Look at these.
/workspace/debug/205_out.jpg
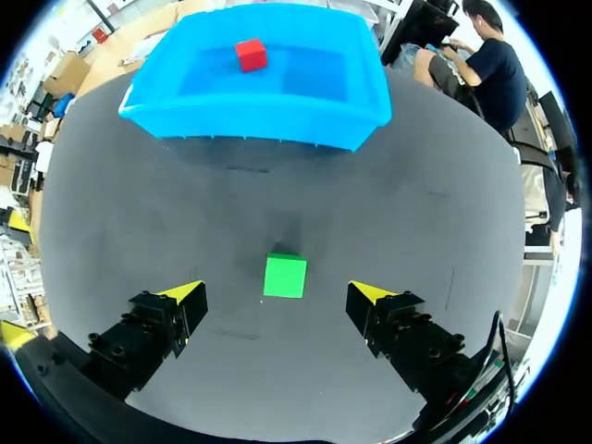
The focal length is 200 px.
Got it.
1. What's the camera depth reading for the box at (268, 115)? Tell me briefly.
5.2 inches, roughly.
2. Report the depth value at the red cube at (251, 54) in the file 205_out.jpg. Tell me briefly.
About 6.1 inches from the camera.
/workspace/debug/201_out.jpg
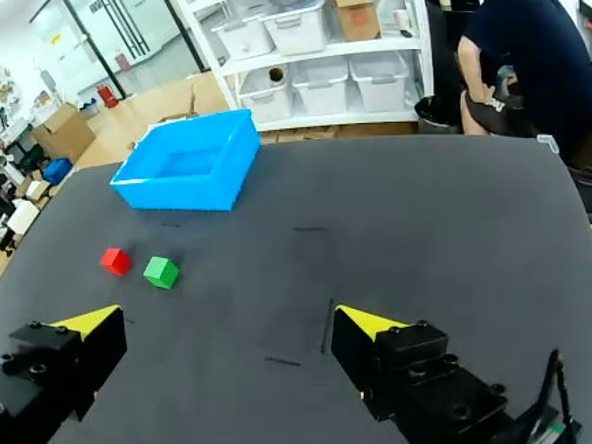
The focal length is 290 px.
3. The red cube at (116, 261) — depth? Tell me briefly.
Maybe 14.3 inches.
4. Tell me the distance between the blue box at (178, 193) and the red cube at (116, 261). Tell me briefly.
Roughly 5.5 inches.
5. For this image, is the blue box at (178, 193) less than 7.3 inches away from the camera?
no
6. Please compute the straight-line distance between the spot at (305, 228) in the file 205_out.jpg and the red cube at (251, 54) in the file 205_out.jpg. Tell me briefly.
About 7.5 inches.
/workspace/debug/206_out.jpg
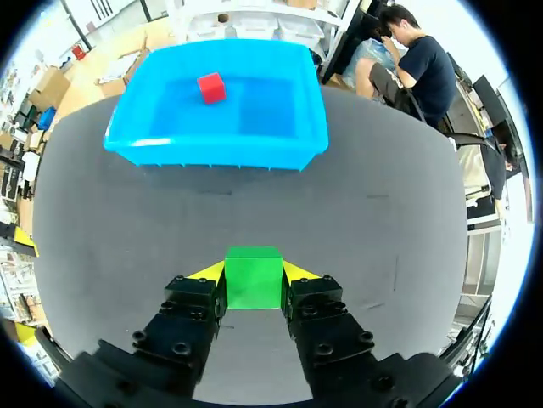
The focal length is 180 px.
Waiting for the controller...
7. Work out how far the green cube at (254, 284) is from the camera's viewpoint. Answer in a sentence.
Its depth is about 3.8 inches.
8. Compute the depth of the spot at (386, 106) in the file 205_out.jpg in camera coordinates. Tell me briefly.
Roughly 4.1 inches.
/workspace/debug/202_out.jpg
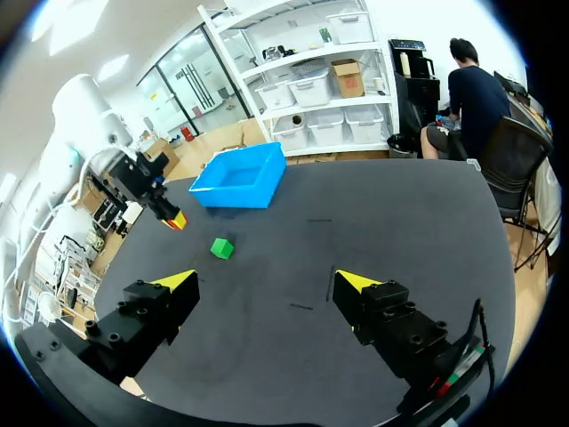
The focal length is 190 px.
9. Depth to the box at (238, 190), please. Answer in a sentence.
It's about 15.6 inches away.
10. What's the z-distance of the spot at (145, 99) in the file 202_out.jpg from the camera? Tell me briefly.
Roughly 128.7 inches.
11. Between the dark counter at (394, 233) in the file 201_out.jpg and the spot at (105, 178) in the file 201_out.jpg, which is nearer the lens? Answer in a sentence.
It's the dark counter at (394, 233) in the file 201_out.jpg.
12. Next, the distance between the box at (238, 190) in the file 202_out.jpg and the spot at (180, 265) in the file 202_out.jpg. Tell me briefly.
Roughly 9.2 inches.
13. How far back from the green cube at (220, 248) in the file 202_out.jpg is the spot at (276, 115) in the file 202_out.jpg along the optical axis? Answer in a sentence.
I'd say 40.5 inches.
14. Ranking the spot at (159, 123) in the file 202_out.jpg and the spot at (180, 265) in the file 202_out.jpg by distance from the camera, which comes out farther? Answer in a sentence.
The spot at (159, 123) in the file 202_out.jpg is further away.
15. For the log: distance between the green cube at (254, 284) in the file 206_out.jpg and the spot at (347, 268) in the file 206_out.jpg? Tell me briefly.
Roughly 5.8 inches.
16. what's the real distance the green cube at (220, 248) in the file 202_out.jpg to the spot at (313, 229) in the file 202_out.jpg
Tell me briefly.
7.0 inches or so.
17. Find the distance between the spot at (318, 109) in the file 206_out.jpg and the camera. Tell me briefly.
Roughly 5.6 inches.
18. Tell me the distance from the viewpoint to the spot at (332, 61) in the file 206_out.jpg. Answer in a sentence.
Its depth is about 36.0 inches.
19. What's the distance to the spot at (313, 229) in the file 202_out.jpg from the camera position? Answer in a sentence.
That's 13.2 inches.
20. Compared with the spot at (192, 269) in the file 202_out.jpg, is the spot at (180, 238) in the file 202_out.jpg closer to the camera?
no
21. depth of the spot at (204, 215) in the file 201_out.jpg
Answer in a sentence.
I'd estimate 16.3 inches.
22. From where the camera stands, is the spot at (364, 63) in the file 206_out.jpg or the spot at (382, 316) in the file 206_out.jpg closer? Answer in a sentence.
That would be the spot at (382, 316) in the file 206_out.jpg.
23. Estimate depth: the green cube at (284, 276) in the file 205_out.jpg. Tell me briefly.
About 5.4 inches from the camera.
